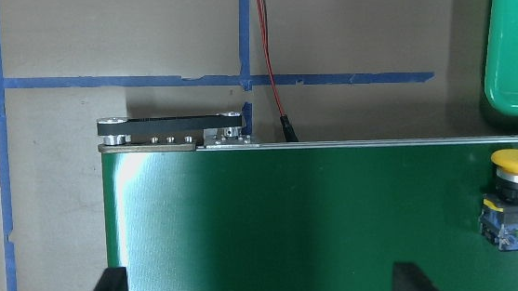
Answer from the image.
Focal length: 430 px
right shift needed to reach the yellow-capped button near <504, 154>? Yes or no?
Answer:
yes
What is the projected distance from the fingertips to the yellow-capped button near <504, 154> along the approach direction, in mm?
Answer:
195 millimetres.
